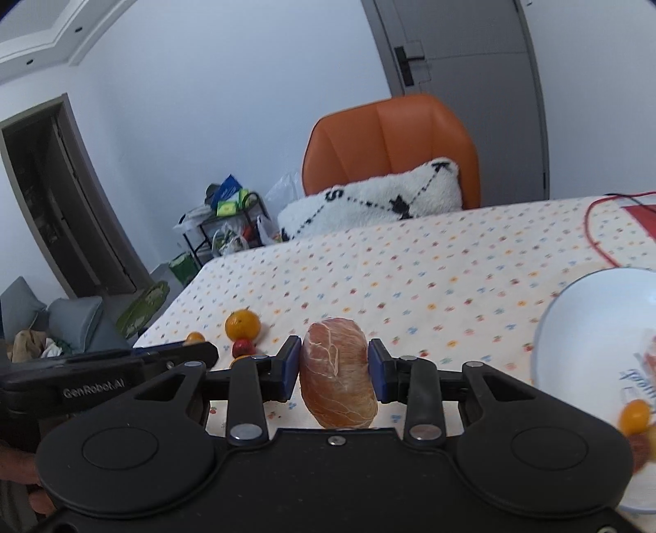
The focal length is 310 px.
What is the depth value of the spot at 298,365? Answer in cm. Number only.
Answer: 12.5
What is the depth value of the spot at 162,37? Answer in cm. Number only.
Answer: 139.5
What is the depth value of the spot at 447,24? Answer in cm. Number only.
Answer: 115.9
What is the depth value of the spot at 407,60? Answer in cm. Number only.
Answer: 133.8
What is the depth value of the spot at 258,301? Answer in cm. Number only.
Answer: 38.8
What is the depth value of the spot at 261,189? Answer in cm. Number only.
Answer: 199.2
